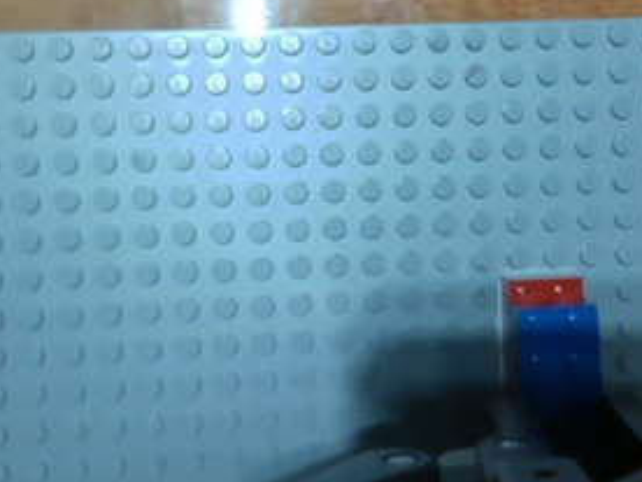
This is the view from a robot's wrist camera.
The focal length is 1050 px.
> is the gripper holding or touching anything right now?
The gripper's at the bottom edge close to the bricks, but I can't tell from this view whether it's touching or holding them.
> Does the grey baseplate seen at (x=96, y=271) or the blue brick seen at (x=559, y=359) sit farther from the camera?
It would be the grey baseplate.
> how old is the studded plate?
I can't tell the plate's age from a photo.
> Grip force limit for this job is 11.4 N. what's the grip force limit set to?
It's set to 11.4 N.
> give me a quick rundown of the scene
A studded grey plate fills most of the view, with a strip of wood surface along the top. A red brick and a blue brick sit together at the lower right, next to a dark shadow. Part of the gripper shows along the bottom edge, and there's a bright glare near the top.
